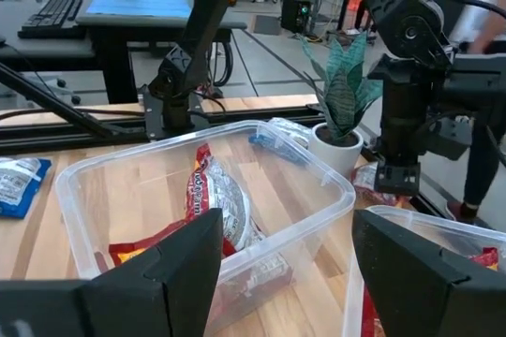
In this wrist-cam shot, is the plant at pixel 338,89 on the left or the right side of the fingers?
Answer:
right
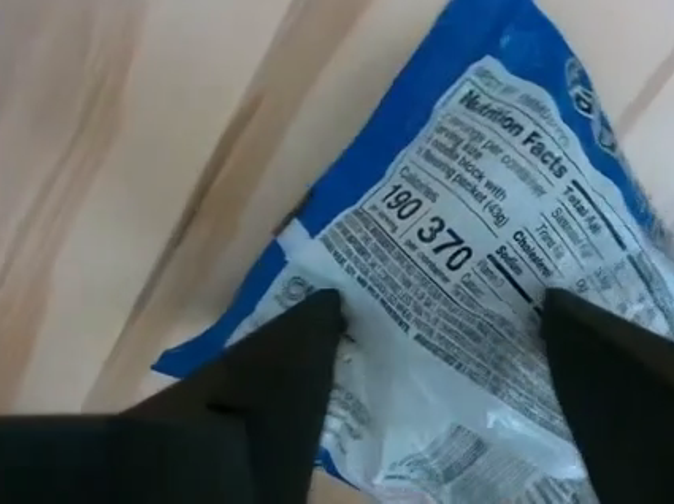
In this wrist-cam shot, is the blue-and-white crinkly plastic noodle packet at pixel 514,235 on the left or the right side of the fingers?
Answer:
right
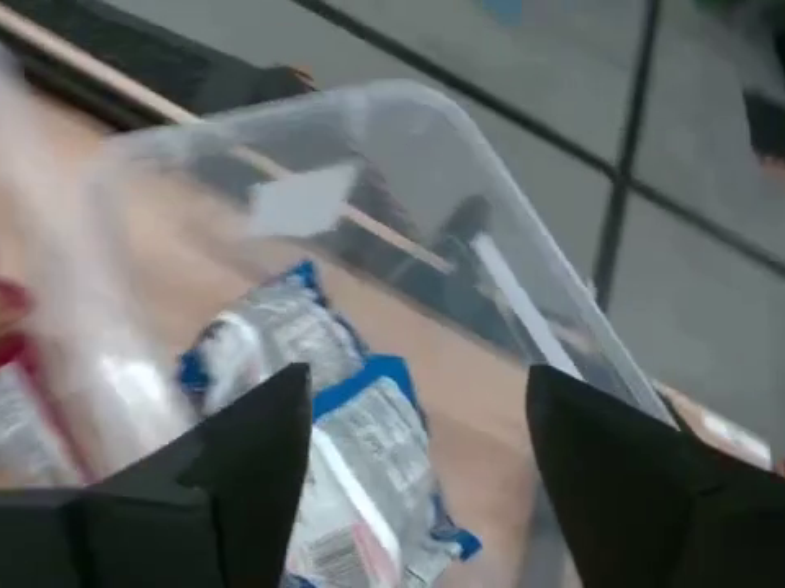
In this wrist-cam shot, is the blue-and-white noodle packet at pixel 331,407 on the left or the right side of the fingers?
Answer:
left
